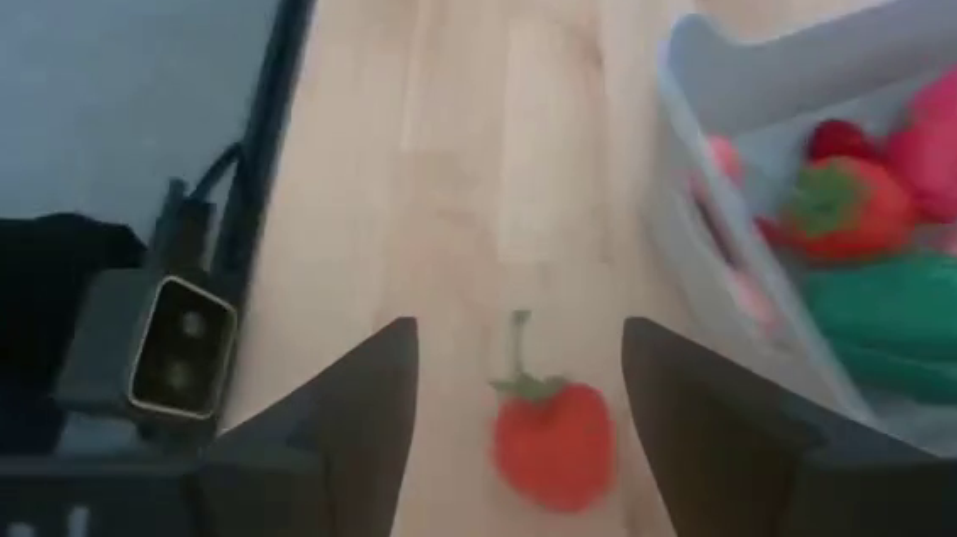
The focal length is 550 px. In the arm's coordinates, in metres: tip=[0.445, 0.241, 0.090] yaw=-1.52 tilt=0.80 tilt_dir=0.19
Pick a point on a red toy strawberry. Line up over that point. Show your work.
Red toy strawberry: pixel (554, 429)
Going straight down, the gripper lands at: (544, 391)
Error right in the image ≈ 0.002 m
Error up in the image ≈ -0.011 m
Image right, in the arm's axes = (cos(yaw), sin(yaw)) = (cos(-1.52), sin(-1.52)) = (0.051, -0.999)
Image up, in the arm's axes = (-sin(yaw), cos(yaw)) = (0.999, 0.051)
Move = error right × image right + error up × image up = 0.002 × (0.051, -0.999) + (-0.011) × (0.999, 0.051) = (-0.011, -0.003) m
New position = tip + move = (0.445, 0.241) + (-0.011, -0.003) = (0.434, 0.238) m
Length of the move = √((-0.011)² + (-0.003)²) = 0.011 m
Lined up before moving (within 0.02 m)? 0.011 < 0.02, so yes
